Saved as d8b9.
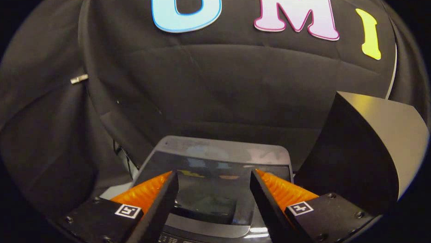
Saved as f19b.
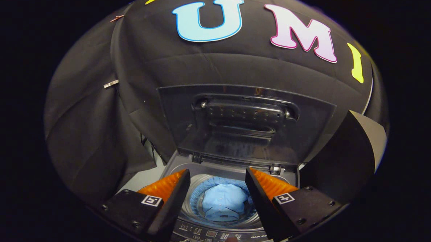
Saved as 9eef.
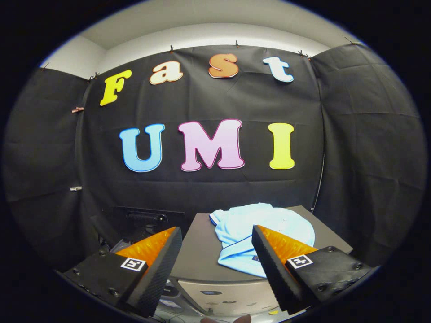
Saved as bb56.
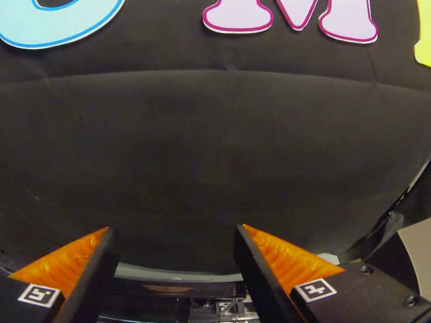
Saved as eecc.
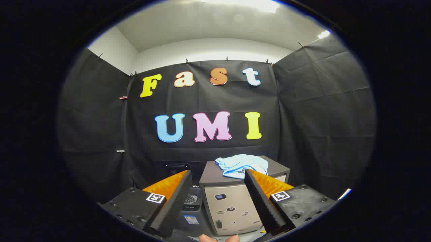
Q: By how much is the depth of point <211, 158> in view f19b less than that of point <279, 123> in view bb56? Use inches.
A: 5.5
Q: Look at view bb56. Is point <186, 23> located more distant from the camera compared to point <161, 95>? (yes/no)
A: No.
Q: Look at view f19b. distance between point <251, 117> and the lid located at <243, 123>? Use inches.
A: 1.0
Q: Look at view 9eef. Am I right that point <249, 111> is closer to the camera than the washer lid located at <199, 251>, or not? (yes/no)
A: No.
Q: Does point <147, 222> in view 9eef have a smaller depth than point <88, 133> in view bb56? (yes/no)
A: No.
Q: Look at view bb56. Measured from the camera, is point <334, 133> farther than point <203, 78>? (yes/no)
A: Yes.
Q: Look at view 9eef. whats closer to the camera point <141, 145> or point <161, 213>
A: point <161, 213>
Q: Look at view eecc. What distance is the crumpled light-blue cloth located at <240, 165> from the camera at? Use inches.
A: 18.0
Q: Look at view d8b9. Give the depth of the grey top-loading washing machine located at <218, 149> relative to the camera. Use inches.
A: 13.6
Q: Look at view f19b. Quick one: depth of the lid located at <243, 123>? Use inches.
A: 8.8
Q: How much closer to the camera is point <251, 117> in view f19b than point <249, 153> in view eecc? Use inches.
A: 31.6
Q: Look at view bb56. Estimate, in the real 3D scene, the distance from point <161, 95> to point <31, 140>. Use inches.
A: 11.7
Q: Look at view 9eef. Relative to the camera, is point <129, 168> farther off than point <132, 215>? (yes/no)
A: Yes.
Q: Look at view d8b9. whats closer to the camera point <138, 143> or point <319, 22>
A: point <319, 22>
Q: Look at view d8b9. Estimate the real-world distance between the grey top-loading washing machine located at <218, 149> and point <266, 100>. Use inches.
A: 13.8
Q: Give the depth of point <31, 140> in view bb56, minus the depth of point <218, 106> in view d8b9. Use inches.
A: -9.5
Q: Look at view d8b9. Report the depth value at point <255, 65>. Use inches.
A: 19.7
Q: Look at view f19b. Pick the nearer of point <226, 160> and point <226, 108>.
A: point <226, 108>
